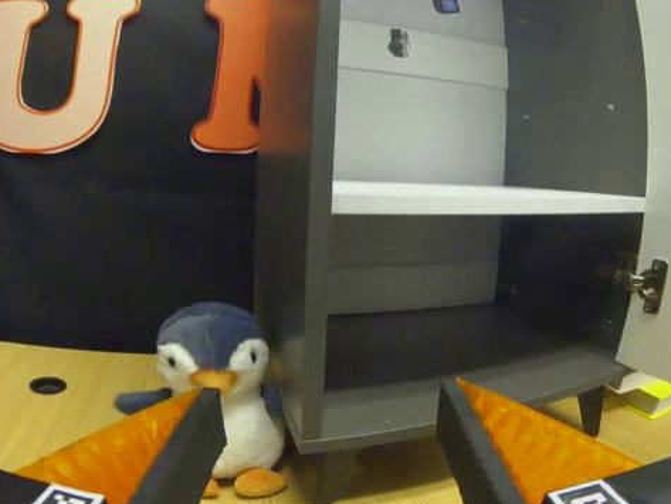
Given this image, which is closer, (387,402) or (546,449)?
(546,449)

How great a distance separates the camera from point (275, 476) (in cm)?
41.8

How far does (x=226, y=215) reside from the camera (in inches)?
28.25

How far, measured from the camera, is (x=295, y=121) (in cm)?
31.6

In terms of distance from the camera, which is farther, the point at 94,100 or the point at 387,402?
the point at 94,100

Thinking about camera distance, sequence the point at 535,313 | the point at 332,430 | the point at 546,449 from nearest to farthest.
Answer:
the point at 546,449
the point at 332,430
the point at 535,313

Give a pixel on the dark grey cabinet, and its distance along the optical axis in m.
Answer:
(298,237), 0.314 m

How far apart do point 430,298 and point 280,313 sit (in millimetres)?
316

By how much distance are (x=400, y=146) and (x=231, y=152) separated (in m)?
0.27

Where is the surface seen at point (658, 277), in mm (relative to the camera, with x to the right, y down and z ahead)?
(324, 43, 373)

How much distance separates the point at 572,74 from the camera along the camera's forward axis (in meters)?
0.49

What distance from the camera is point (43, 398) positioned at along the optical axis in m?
0.50

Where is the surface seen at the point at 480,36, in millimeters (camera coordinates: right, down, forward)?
(232, -373, 606)

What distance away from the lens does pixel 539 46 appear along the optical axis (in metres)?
0.54

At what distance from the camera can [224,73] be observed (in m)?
0.65

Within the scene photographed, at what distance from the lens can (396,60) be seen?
0.57 metres

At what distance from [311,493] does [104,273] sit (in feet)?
1.69

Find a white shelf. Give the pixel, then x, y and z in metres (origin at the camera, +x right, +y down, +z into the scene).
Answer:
(485, 199), at (0.109, -0.040, 0.312)

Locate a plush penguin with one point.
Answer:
(220, 381)

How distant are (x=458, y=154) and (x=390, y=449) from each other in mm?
470
